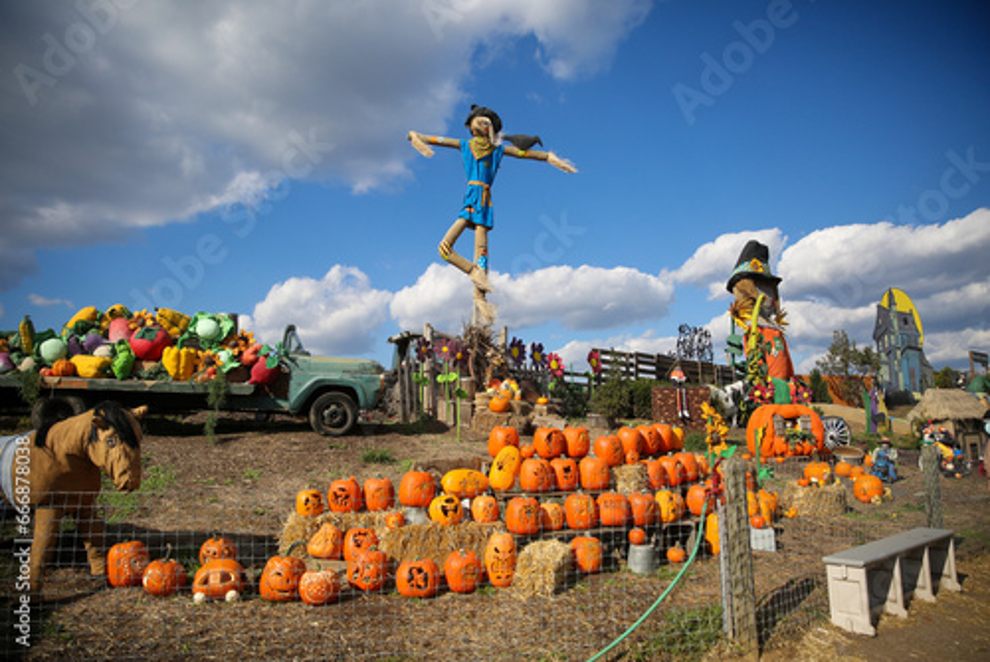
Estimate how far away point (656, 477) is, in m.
5.531
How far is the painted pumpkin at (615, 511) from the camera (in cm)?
486.3
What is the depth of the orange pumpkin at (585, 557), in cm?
464.1
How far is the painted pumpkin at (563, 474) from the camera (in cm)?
534.0
